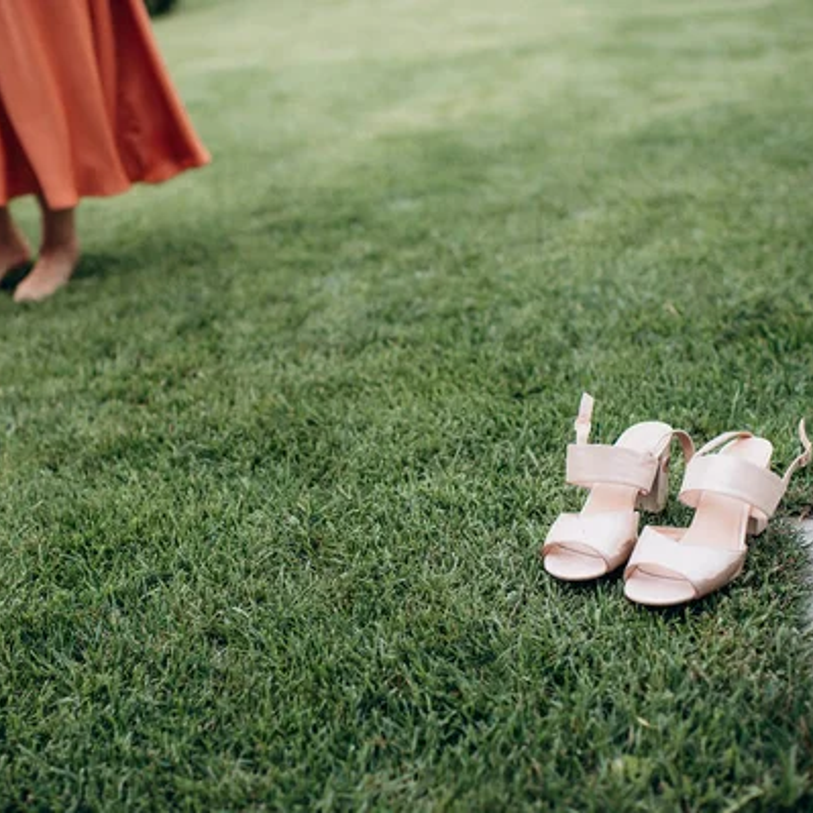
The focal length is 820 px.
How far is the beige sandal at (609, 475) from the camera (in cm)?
150.4
